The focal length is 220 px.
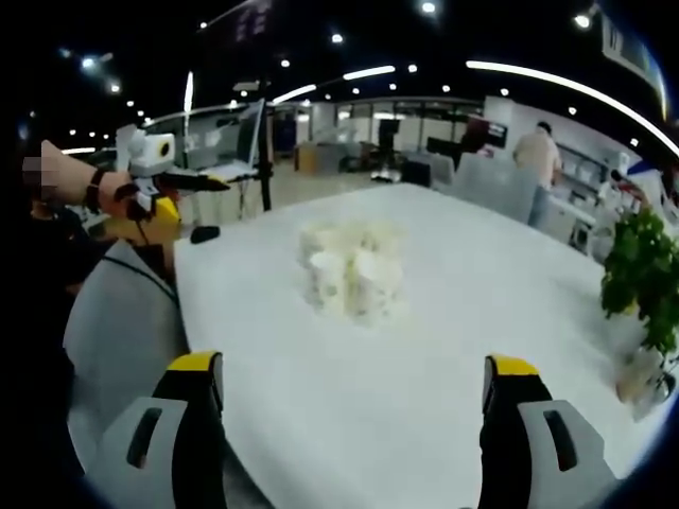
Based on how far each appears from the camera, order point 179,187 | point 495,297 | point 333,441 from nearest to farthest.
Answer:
point 333,441
point 179,187
point 495,297

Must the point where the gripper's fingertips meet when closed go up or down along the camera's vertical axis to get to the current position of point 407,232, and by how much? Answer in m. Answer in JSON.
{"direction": "up", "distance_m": 0.129}

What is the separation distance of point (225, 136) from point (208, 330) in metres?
6.411

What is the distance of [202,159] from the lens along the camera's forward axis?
15.226ft

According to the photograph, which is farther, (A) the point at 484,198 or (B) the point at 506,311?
(A) the point at 484,198

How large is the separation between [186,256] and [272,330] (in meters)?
0.373

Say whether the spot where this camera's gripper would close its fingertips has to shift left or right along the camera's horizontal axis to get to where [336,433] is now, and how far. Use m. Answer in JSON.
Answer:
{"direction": "left", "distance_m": 0.026}

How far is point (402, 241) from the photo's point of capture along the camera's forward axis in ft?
1.352

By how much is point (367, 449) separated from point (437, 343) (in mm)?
183

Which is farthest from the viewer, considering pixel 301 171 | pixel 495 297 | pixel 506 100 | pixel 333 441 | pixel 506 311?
pixel 301 171

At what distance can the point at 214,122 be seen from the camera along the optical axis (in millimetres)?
4356

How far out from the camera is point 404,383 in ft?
0.791

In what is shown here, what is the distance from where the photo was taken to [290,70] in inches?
148.75

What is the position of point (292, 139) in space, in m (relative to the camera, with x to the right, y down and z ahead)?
(-1.628, -3.306, 5.496)

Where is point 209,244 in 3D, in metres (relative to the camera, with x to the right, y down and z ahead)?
(-0.388, -0.038, 0.531)

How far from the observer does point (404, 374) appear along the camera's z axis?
0.252 meters

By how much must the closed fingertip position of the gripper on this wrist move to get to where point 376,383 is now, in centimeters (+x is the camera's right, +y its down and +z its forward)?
(1.9, 9.6, 11.4)

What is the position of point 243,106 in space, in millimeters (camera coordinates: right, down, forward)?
(-2918, -4126, 4581)

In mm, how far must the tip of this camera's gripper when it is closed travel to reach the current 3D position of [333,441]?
144

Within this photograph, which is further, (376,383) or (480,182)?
(480,182)

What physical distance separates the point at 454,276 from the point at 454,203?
0.672m

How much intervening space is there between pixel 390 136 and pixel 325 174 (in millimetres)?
1843

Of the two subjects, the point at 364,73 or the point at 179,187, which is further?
the point at 364,73

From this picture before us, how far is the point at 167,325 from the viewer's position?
273mm

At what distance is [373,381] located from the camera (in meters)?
0.245

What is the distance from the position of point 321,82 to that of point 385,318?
19.608ft

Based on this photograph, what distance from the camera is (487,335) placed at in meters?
0.302
